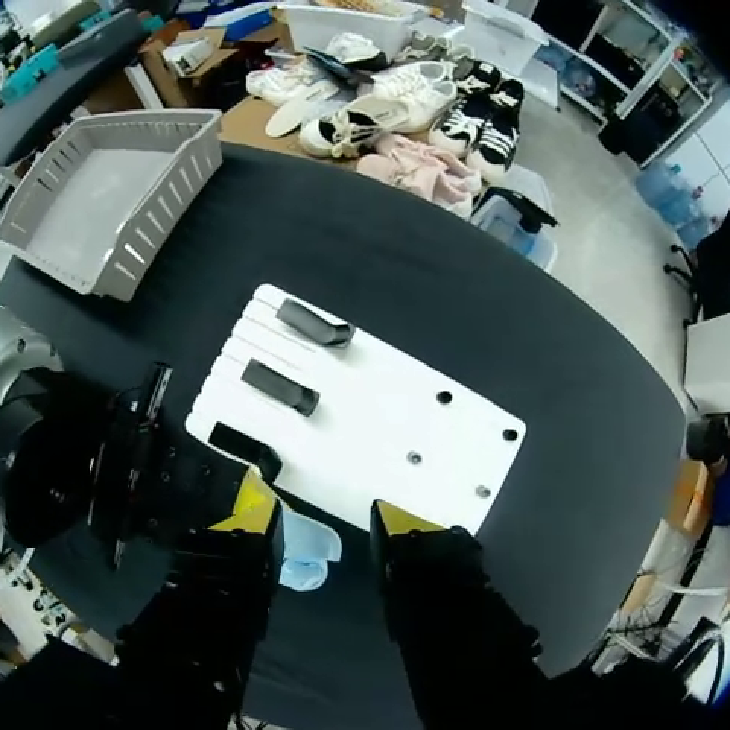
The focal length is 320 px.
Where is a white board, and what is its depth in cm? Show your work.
Location: (379, 440)
Edge pixels: (315, 504), (398, 352)
Span in the image = √((398 - 315)² + (504 - 352)²) = 173 px
Physical span ≈ 15.6 cm
Depth = focal length × physical span / span in the image = 320 × 15.6 / 173 = 28.9 cm
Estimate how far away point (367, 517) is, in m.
0.27
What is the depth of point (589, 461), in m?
0.28
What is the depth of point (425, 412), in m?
0.28
